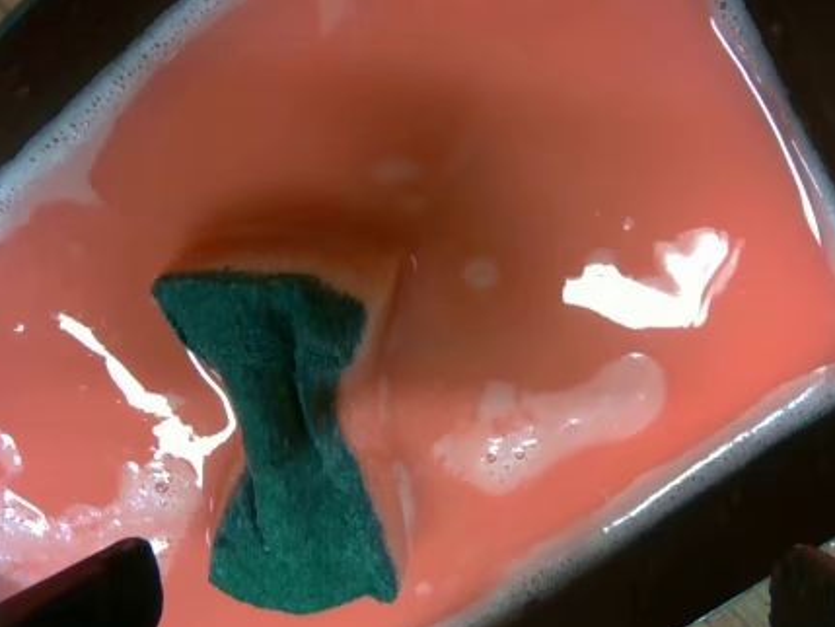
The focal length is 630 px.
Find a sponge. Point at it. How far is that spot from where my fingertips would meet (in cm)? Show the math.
Where the fingertips would meet: pixel (461, 575), depth ~ 9.5 cm
Sponge: pixel (273, 312), depth ~ 13.0 cm
Ahead = object depth - fingertip depth = 13.0 - 9.5 = 3.5 cm
Right of the fingertips ~ -3.9 cm
Down from the fingertips ~ -4.2 cm
Total distance = sqrt(ahead**2 + right**2 + down**2) = sqrt(3.5**2 + (-3.9)**2 + (-4.2)**2) = 6.7 cm
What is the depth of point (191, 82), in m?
0.135
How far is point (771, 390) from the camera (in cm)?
17.2
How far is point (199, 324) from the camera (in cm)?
13.3
